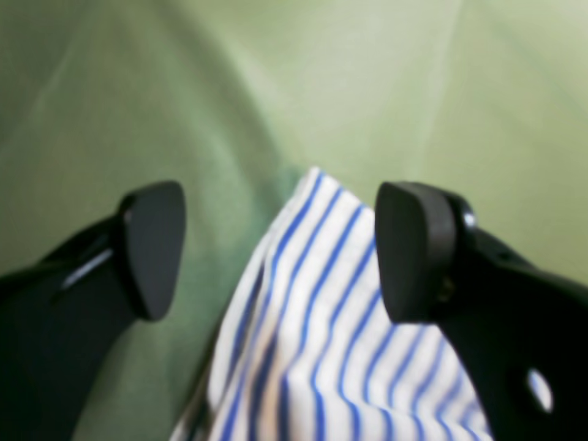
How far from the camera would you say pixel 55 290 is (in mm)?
61

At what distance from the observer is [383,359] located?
0.20 m

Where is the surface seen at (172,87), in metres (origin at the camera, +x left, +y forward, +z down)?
(0.077, 0.208, -0.084)

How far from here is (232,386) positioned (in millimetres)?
177

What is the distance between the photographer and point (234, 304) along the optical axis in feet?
0.61

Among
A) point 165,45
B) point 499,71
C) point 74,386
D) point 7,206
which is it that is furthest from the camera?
point 499,71

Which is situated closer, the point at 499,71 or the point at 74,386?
the point at 74,386

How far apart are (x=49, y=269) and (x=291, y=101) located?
19.2 centimetres

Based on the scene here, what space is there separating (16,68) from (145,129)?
0.08 metres

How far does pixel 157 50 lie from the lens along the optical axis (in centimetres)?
21.1

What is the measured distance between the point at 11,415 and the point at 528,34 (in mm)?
405

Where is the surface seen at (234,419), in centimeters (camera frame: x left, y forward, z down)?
(3.2, 17.4, 10.6)

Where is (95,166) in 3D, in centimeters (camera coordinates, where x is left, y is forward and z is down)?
(11.4, 18.6, -3.1)

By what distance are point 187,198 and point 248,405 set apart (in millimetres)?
120

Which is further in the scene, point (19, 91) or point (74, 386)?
point (19, 91)

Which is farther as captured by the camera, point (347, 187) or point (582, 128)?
point (582, 128)

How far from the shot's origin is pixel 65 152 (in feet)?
0.60

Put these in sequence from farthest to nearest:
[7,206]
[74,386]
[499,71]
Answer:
1. [499,71]
2. [7,206]
3. [74,386]

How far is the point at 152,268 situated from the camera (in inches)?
3.33

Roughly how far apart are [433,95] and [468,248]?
0.22 m

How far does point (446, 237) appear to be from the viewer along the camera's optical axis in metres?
0.07

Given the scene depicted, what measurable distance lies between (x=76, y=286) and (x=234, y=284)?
5.01 inches

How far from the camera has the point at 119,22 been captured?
0.687 feet
